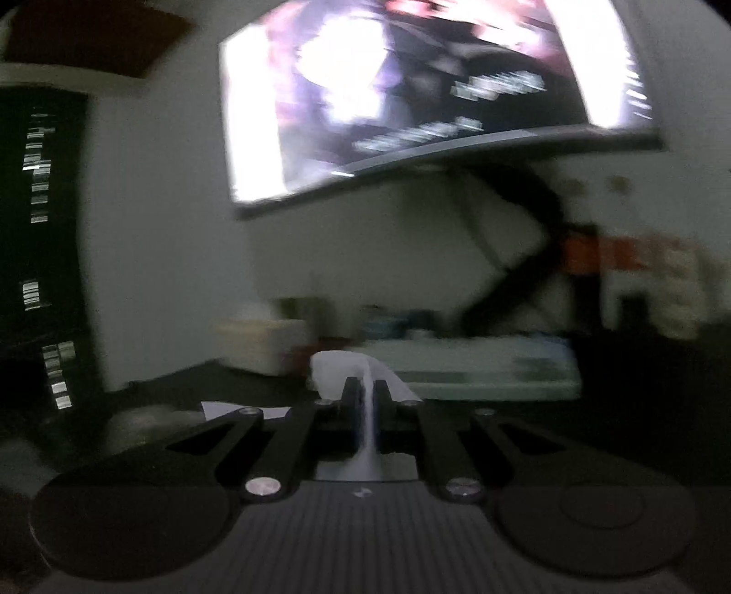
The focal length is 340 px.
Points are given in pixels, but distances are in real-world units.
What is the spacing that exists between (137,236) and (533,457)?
1.463 m

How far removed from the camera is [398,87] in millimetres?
357

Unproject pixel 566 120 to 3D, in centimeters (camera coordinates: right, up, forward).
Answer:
(22.2, 20.2, 28.4)

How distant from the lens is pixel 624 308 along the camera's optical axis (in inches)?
14.47

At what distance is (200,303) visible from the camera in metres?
0.985

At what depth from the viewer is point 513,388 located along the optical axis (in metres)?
0.316

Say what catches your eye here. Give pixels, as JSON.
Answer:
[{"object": "white cloth", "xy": [338, 365]}]

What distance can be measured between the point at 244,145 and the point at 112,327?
1016 mm

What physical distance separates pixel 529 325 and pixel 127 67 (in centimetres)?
171.5

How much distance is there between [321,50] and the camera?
384mm

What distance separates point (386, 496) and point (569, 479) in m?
0.035

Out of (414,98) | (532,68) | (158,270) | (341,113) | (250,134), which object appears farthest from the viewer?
(158,270)

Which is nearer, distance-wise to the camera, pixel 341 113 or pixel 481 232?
pixel 341 113

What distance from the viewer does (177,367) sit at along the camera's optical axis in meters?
1.098

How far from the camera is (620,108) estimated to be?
249 millimetres

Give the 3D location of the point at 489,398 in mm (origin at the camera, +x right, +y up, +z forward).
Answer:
(130, -96, 329)

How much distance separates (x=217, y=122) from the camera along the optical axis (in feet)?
2.814

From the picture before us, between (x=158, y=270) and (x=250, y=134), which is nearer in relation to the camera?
(x=250, y=134)
